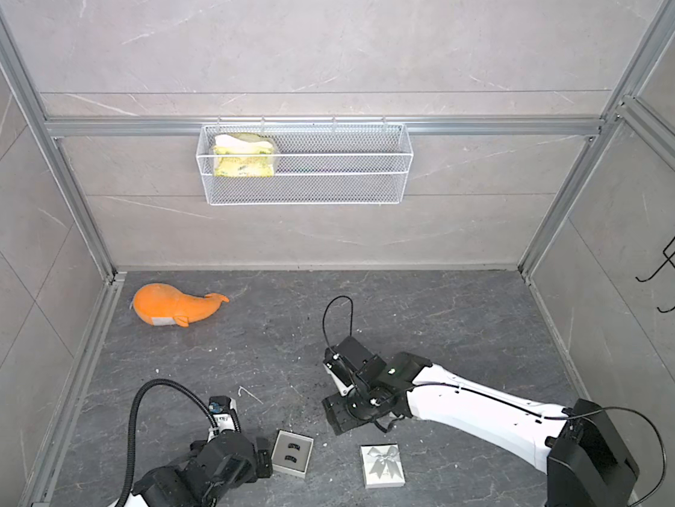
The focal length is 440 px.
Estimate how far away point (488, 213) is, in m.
1.132
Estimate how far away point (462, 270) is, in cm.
123.8
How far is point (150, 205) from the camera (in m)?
1.097
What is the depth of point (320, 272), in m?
1.228
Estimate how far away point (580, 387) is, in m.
1.050
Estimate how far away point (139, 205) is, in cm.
109.6
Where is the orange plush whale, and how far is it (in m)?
(162, 305), 1.056 m
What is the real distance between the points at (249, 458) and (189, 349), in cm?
49.2
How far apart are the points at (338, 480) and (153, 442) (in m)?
0.388
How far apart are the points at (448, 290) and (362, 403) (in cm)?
60.2
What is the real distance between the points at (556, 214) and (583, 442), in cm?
77.6
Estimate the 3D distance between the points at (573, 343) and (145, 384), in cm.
103.0
